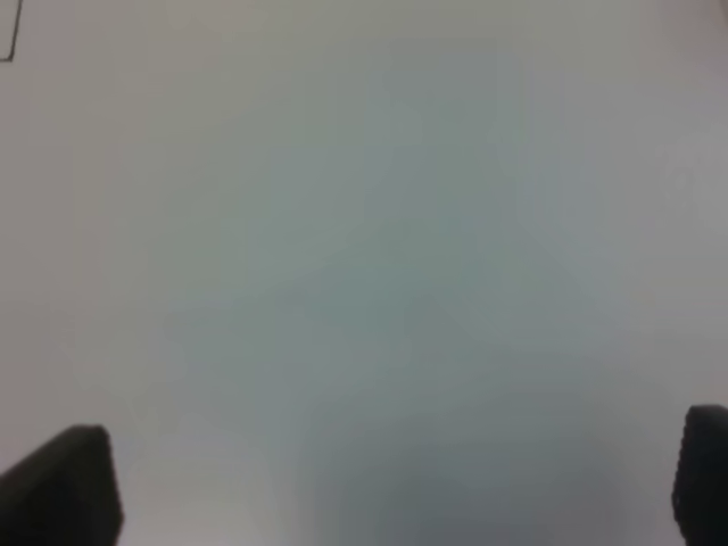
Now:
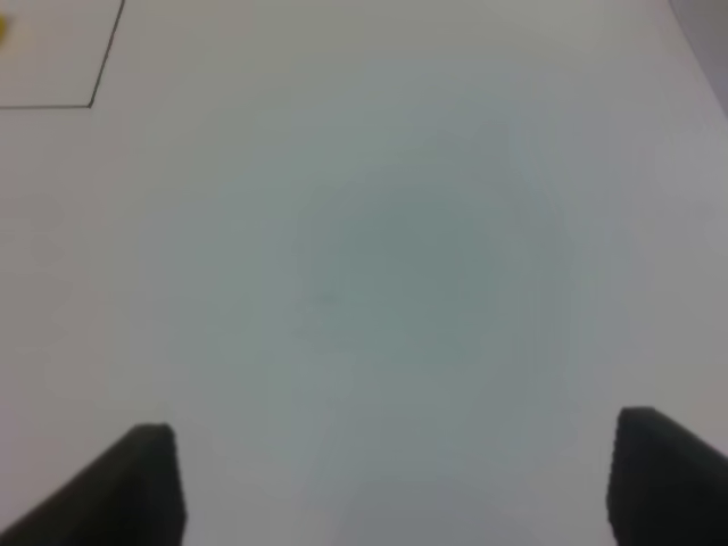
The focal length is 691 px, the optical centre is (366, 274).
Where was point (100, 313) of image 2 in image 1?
[43, 329]
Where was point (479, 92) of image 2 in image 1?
[460, 20]
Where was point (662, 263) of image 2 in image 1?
[654, 241]
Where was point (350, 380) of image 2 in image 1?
[319, 398]
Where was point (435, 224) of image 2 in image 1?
[408, 201]
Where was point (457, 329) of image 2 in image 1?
[432, 332]
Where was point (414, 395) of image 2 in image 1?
[386, 412]
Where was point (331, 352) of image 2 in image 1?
[297, 365]
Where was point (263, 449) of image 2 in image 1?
[229, 483]
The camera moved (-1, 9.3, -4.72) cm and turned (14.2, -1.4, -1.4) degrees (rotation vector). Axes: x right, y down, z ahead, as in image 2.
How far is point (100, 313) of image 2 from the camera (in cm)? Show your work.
In image 1: (43, 329)
Lens distortion: small
Without the rotation = (43, 329) rotated by (-14.2, 1.4, 1.4) degrees = (44, 499)
Shift in y = 499 − 313 = 186 px
Pixels from centre = 499 − 274 = 225 px
Depth = (focal length × move down − pixels from centre × move ahead) / shift = (691 × 9.3 − 225 × (-4.72)) / 186 = (6426.3 − (-1062)) / 186 = 7488.3 / 186 = 40.3 cm
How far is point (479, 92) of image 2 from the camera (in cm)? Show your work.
In image 1: (460, 20)
Lens distortion: small
Without the rotation = (460, 20) rotated by (-14.2, 1.4, 1.4) degrees = (475, 203)
Shift in y = 203 − 92 = 111 px
Pixels from centre = 203 − 274 = -71 px
Depth = (focal length × move down − pixels from centre × move ahead) / shift = (691 × 9.3 − (-71) × (-4.72)) / 111 = (6426.3 − 335.12) / 111 = 6091.18 / 111 = 54.9 cm
